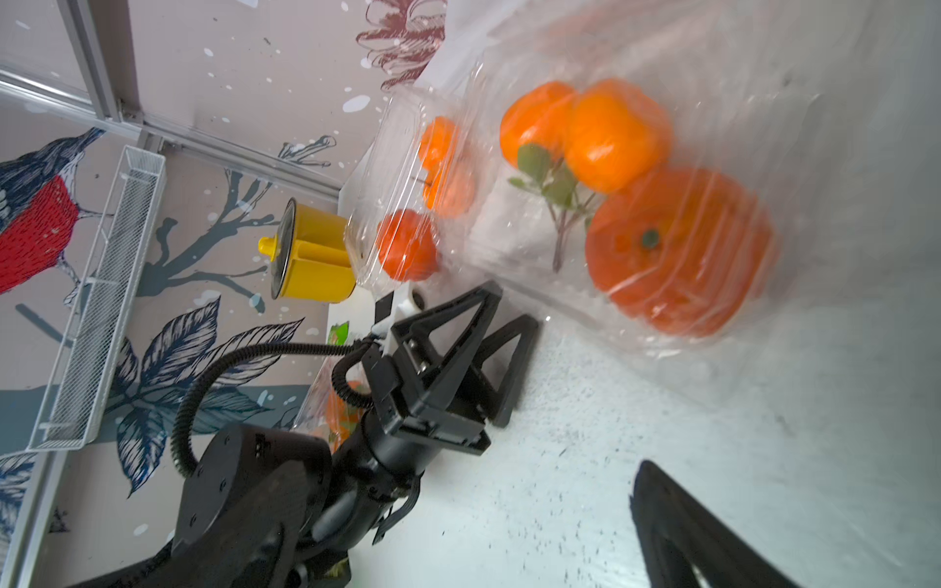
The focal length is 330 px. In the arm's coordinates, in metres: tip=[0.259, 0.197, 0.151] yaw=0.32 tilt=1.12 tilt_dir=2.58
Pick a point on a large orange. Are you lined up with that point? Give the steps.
Large orange: pixel (407, 227)
Where the gripper would land if lowered straight down: (680, 445)
Offset right in the picture ≈ -0.203 m
Offset up in the picture ≈ 0.181 m
Picture right, in the arm's axes = (cos(yaw), sin(yaw)) = (cos(0.32), sin(0.32)) = (0.949, 0.315)
Picture up, in the arm's axes = (-sin(yaw), cos(yaw)) = (-0.315, 0.949)
Move = offset right · picture right + offset up · picture up = -0.203 · (0.949, 0.315) + 0.181 · (-0.315, 0.949) = (-0.250, 0.108) m
Target = tip + move = (0.259, 0.197) + (-0.250, 0.108) = (0.009, 0.305) m
Length of the move = √((-0.250)² + 0.108²) = 0.272 m
Lined up (within 0.02 m)? 0.272 ≥ 0.02, so no
